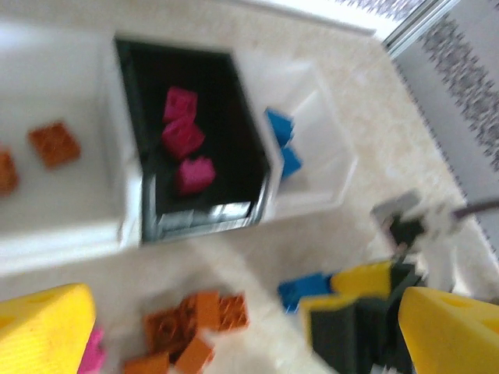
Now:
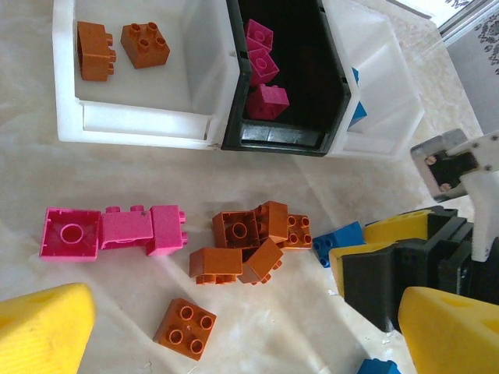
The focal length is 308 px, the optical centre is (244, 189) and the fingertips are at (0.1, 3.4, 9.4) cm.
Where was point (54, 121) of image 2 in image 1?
out of view
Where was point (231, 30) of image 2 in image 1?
[132, 132]
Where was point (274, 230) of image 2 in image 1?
[205, 320]
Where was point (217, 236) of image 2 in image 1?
[146, 339]
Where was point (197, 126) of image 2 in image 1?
[109, 231]
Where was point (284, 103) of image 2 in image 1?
[209, 177]
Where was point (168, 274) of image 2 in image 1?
out of view
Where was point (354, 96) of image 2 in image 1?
[275, 167]
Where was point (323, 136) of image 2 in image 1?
[252, 206]
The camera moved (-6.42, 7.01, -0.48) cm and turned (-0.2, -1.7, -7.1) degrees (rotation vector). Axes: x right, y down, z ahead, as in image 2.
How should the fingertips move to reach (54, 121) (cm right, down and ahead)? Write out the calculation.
Match in image 1: out of view, so can't triangulate
Depth ~ 23.3 cm
Right of the camera ~ -14.6 cm
Down from the camera ~ -5.3 cm
From the fingertips = (right, down, depth) - fingertips = (-14.6, -5.3, 23.3) - (0.1, 3.4, 9.4) = (-14.7, -8.7, 13.9) cm
If I closed now, would that point be between the fingertips? no
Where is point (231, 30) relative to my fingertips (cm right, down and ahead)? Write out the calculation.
Match in image 1: (132, 132)
Lens distortion: small
Without the rotation = (132, 132) rotated by (0.2, 1.7, 7.1) degrees = (150, 119)
Shift in y = 119 - 30 = 89 px
Pixels from centre = 119 - 189 = -70 px
Depth = (focal length * move down - pixels from centre * move ahead) / shift = (308 * 7.01 - (-70) * (-0.48)) / 89 = (2159.08 - 33.6) / 89 = 2125.48 / 89 = 23.9 cm
Right of the camera ~ -1.0 cm
Down from the camera ~ -12.5 cm
From the fingertips = (right, down, depth) - fingertips = (-1.0, -12.5, 23.9) - (0.1, 3.4, 9.4) = (-1.1, -15.9, 14.5) cm
If I closed now, would that point be between the fingertips? no
